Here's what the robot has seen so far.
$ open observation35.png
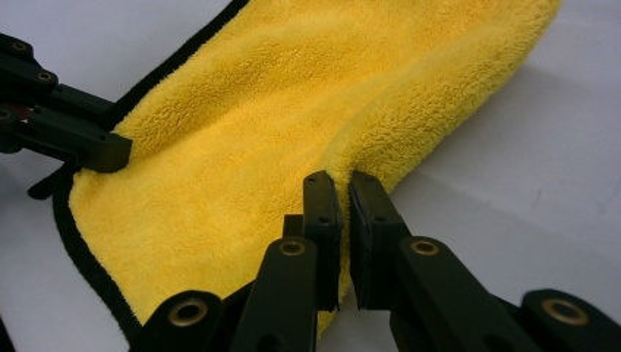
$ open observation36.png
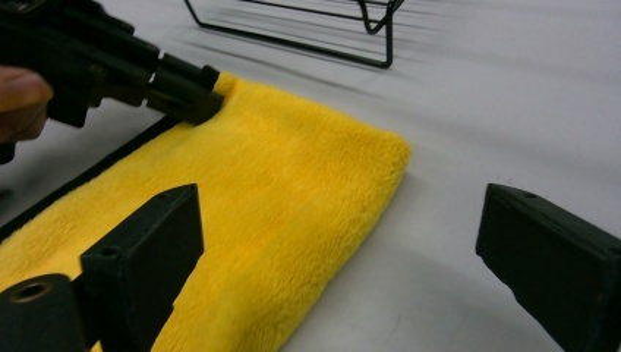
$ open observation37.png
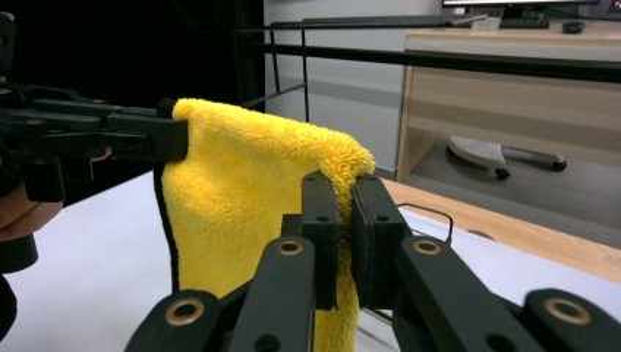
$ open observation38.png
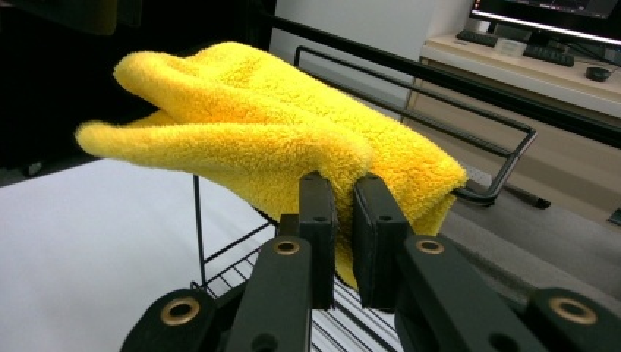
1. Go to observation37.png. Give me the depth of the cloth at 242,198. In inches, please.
It's about 6.1 inches away.
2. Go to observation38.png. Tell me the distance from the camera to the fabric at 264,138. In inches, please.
Depth: 4.3 inches.
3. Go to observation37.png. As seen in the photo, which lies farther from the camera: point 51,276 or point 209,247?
I'd go with point 51,276.
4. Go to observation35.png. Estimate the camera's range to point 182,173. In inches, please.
I'd estimate 6.1 inches.
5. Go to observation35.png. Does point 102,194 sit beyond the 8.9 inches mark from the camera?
No.
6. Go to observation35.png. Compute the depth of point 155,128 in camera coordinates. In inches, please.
6.5 inches, roughly.
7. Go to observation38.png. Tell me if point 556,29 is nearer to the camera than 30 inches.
No.
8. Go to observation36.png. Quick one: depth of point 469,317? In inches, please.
I'd say 4.6 inches.
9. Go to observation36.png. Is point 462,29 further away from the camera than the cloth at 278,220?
Yes.
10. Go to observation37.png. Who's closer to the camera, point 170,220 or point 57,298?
Looks like point 170,220.
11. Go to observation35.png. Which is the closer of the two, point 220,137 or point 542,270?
Looks like point 542,270.
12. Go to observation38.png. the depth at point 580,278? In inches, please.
I'd estimate 52.8 inches.
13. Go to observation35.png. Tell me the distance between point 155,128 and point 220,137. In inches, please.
It comes to 1.4 inches.
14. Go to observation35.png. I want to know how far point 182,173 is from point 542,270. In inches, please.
Somewhere around 6.0 inches.
